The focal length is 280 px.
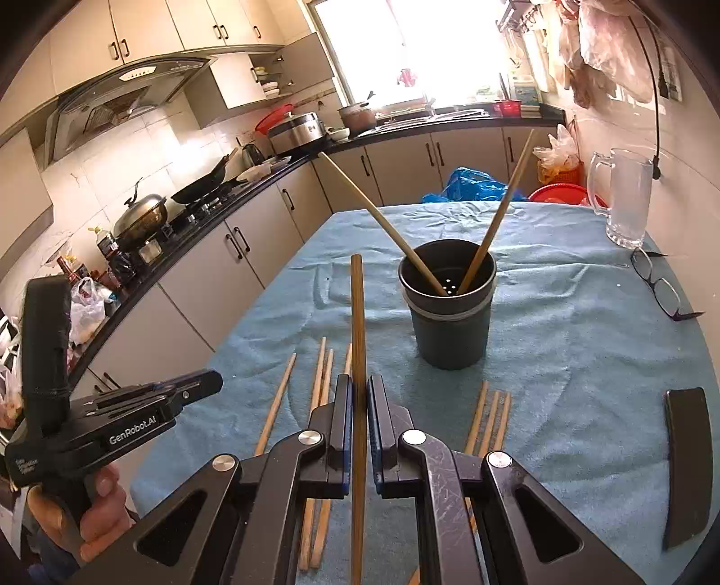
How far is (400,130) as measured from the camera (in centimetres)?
117.8

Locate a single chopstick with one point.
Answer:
(358, 342)

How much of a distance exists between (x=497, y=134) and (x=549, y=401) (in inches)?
52.14

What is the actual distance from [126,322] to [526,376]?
39.71 inches

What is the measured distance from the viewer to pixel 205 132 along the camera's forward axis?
1.315m

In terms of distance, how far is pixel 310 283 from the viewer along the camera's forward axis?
449 millimetres

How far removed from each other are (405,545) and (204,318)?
1037 millimetres

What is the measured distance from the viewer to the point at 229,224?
104.0 cm

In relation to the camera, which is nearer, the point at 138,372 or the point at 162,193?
the point at 138,372

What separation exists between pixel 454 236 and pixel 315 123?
56.70 inches

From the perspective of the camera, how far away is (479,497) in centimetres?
6.1

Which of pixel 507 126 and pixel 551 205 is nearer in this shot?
pixel 551 205

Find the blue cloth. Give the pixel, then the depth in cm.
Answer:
[563,315], 24.8 cm

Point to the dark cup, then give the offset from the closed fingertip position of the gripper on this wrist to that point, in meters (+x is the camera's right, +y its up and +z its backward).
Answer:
(450,324), offset (0.075, 0.026, -0.080)

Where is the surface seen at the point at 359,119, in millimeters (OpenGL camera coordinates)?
(30, 1243, -1478)

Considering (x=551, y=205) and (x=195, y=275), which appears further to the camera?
(x=195, y=275)

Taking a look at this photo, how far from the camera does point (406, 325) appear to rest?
0.317 meters

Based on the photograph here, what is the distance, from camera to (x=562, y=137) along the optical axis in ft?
2.262

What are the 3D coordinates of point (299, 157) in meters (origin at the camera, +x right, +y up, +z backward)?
(-0.327, 0.917, -1.446)

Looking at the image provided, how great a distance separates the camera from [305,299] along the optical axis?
0.422 metres

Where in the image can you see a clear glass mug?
[628,198]
